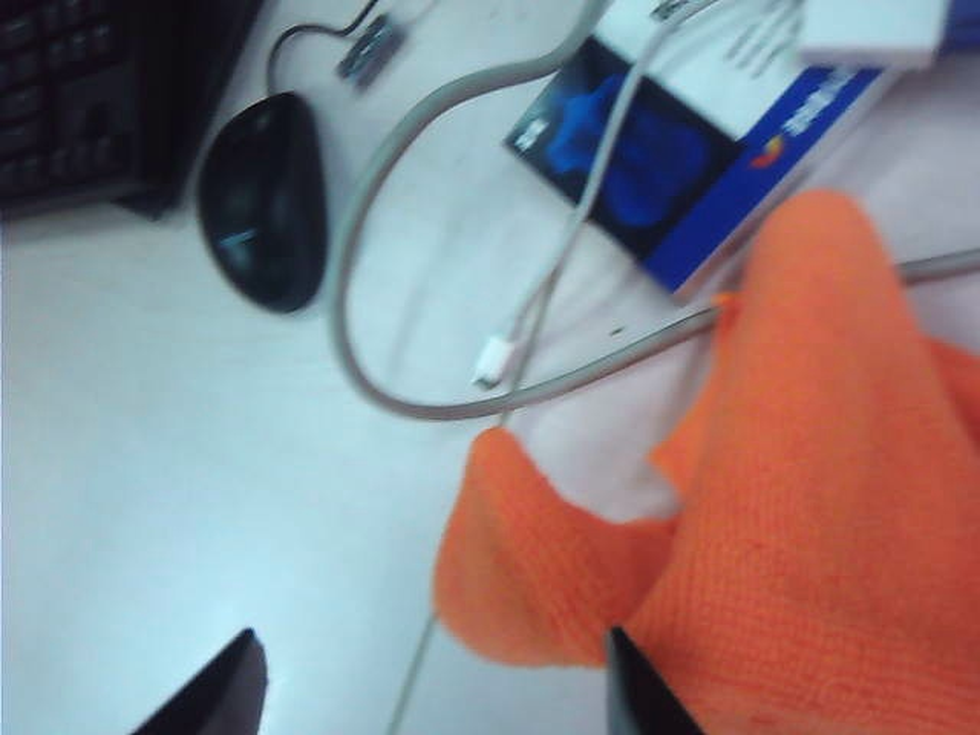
the blue box @ 674,153 side relative to gripper (left/right) ... right
the blue box @ 674,153 forward offset from the jaw tips along the gripper's axis ... 7.5 inches
Aim at the blue box @ 674,153 image vertical direction ... up
